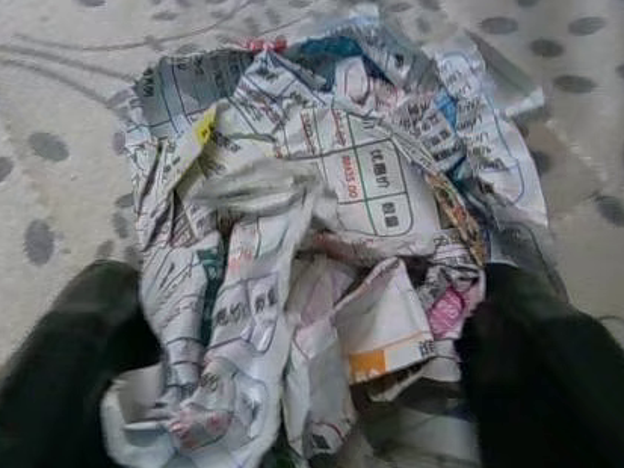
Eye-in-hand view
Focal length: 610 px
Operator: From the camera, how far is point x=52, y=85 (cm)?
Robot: Around 11.3 centimetres.
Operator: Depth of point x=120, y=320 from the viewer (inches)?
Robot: Around 3.1 inches.
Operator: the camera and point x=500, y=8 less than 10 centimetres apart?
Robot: No.
